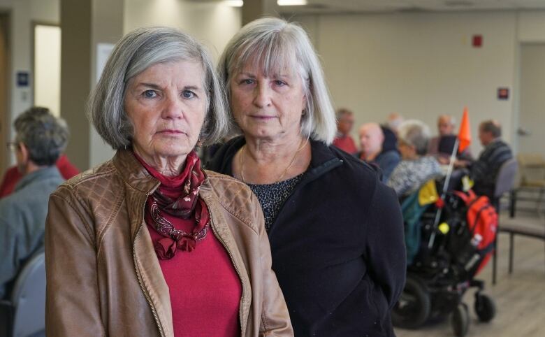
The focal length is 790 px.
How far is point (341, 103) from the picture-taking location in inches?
565

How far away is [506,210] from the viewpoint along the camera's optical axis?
12477mm

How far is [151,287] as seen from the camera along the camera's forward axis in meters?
1.31

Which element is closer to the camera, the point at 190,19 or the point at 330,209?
the point at 330,209

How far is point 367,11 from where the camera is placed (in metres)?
13.6

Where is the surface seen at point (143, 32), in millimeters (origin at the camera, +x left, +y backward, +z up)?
(232, -1415, 244)

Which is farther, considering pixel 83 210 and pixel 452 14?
pixel 452 14

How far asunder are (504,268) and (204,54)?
6956 mm

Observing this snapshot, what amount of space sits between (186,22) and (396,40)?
17.6 ft

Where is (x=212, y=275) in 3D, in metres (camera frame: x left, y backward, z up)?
(0.11, -1.39, -0.19)

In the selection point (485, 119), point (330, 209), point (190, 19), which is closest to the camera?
point (330, 209)

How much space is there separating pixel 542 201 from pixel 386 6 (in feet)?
13.0

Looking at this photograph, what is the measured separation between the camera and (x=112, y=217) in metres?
1.35

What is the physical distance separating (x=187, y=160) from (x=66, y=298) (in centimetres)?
34

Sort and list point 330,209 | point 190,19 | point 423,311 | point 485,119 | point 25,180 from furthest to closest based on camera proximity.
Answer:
point 485,119 > point 190,19 > point 423,311 > point 25,180 > point 330,209

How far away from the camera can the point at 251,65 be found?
1.81m

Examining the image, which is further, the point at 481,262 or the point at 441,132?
the point at 441,132

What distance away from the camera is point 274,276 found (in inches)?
61.7

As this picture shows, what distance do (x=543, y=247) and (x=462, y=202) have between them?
427 centimetres

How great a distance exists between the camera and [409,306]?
214 inches

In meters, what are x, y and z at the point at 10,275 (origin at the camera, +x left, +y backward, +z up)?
(1.08, -3.23, -0.44)

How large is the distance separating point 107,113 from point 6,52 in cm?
813

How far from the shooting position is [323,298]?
5.96 feet
